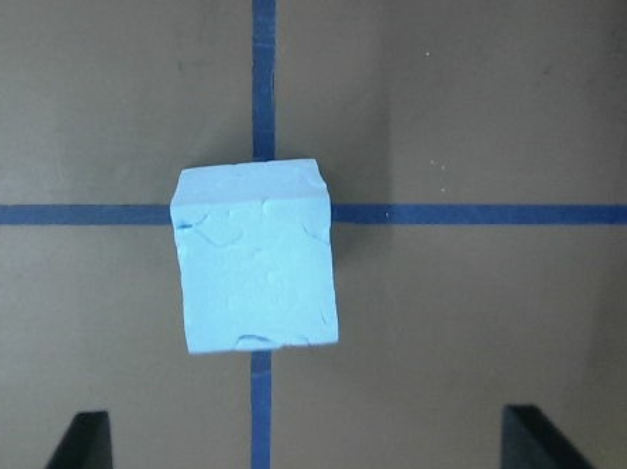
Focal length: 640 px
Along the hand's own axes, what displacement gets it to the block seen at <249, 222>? left 1.4 centimeters, up 3.7 centimeters, forward 8.2 centimeters
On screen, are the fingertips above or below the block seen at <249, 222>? below
